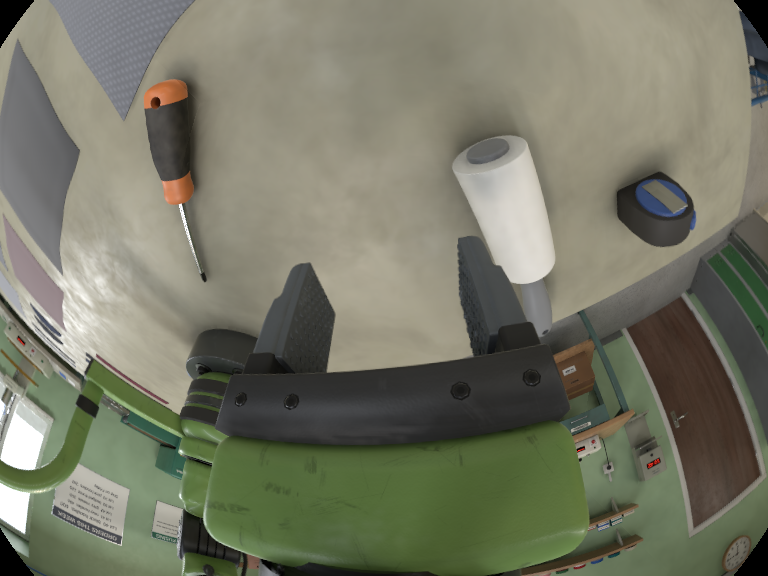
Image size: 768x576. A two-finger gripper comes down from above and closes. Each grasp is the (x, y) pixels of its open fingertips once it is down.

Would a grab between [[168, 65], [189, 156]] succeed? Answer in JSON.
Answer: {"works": false, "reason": "finger_hits_object"}

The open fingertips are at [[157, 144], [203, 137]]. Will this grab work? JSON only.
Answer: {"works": true}

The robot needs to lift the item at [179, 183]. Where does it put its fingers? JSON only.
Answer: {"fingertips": [[156, 180], [212, 128]]}

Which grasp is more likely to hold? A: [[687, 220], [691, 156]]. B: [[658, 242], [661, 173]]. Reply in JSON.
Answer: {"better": "B", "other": "misses"}

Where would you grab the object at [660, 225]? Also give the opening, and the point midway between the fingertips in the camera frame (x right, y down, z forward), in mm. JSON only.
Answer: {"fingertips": [[634, 246], [686, 179]], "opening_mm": 89, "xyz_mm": [250, -67, 147]}

